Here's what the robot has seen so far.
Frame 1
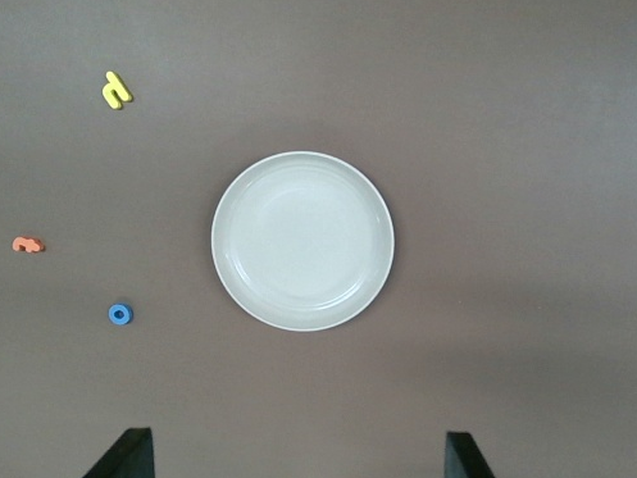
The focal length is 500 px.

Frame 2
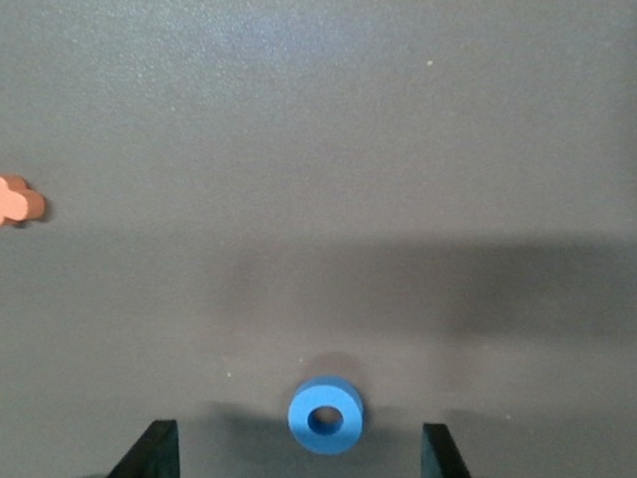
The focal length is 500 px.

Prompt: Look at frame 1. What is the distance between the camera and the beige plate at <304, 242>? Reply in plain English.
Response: Maybe 55.8 cm.

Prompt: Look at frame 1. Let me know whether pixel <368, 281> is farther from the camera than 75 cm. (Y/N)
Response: N.

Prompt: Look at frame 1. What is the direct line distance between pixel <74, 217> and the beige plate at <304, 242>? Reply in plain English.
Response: Roughly 26.5 cm.

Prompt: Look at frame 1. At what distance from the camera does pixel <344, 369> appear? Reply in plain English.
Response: About 58.8 cm.

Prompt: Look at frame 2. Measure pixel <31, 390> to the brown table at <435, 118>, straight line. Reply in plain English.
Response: Best guess: 16.8 cm.

